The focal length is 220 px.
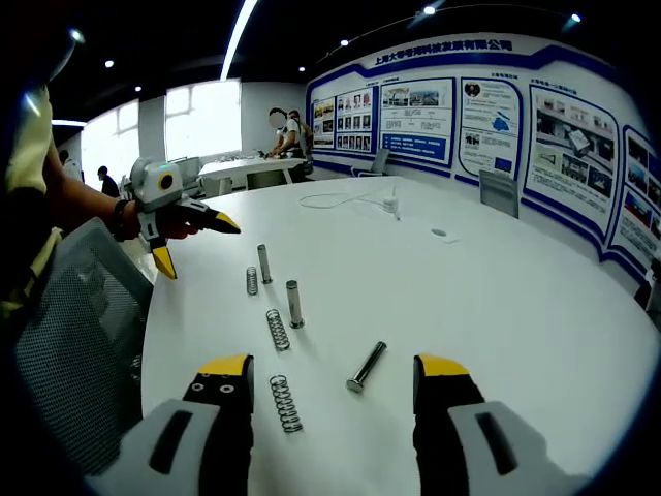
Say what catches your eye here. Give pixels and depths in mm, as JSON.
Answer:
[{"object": "flat pin", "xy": [367, 366], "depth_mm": 180}]

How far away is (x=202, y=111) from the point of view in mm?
3085

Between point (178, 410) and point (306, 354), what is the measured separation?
0.535 ft

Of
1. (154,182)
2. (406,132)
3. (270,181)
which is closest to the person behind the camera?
(154,182)

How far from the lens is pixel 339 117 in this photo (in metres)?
3.31

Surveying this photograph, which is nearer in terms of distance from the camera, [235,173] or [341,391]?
[341,391]

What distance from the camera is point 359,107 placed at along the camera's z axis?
2.81m

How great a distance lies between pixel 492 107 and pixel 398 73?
136.1 cm

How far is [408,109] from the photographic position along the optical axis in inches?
83.46

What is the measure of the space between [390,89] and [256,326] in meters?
3.13

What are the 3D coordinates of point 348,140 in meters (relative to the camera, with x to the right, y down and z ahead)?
(0.239, -1.958, 3.302)

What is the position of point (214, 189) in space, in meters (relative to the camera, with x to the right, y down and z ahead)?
(-1.569, -0.871, 2.450)

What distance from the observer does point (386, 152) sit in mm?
2529

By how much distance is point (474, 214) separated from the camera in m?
0.66

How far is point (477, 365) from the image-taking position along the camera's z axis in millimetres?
176

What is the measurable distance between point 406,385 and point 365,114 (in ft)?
11.42

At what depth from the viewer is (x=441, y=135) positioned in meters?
1.91

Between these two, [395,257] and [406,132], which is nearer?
[395,257]
